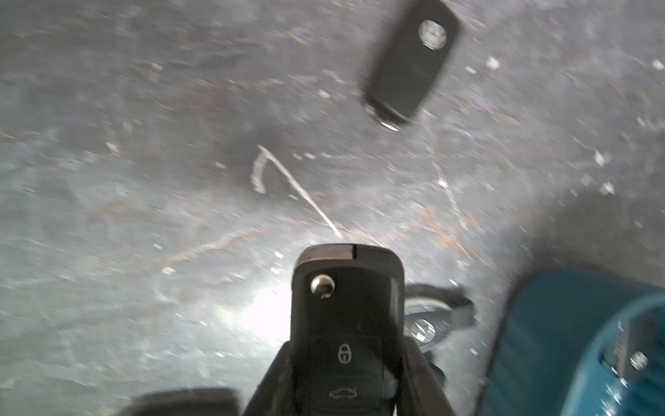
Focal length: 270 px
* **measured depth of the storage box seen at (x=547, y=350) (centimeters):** 16.0
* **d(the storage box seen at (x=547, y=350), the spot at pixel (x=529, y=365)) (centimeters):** 1.7
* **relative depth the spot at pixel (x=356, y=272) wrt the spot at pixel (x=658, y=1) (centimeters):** -10.4
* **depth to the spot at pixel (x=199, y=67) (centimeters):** 14.7
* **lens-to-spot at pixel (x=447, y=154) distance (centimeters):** 17.3
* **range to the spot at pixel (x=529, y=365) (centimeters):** 16.9
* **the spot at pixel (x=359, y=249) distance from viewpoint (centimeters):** 7.6
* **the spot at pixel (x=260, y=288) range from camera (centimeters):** 17.1
